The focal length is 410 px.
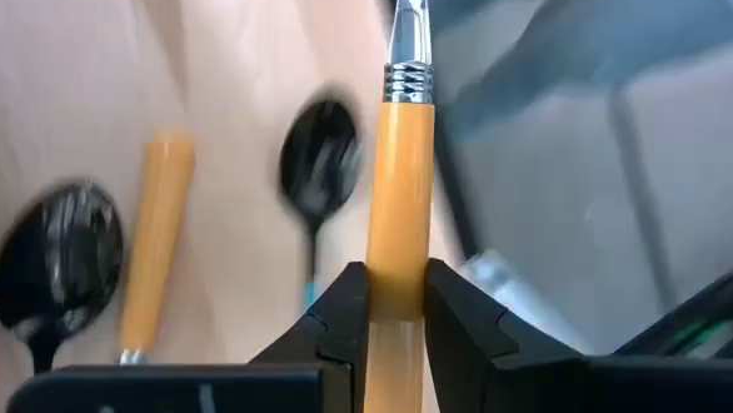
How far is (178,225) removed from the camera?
0.18 metres

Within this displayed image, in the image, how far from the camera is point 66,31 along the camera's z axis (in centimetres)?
17.1

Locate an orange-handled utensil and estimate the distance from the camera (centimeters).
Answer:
(404,169), 10.0 centimeters

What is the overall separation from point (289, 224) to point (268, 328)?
0.171 feet

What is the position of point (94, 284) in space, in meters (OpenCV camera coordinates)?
(-0.111, 0.032, 0.161)

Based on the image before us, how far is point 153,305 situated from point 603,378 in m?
0.18

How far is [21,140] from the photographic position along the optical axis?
16.2cm

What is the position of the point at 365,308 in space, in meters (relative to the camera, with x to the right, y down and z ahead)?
(0.000, 0.020, 0.078)

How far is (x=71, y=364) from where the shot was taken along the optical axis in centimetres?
16.9

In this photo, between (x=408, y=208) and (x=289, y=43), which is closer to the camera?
(x=408, y=208)

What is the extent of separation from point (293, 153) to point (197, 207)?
0.174ft

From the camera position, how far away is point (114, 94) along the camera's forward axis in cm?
17.7

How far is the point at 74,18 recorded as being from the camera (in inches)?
6.79

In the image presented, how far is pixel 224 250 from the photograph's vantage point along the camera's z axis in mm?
192

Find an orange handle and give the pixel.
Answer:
(154, 245)

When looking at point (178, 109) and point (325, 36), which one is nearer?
point (178, 109)

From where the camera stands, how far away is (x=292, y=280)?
20.4 cm

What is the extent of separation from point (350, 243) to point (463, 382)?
15.3 cm

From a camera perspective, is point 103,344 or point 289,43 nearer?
point 103,344
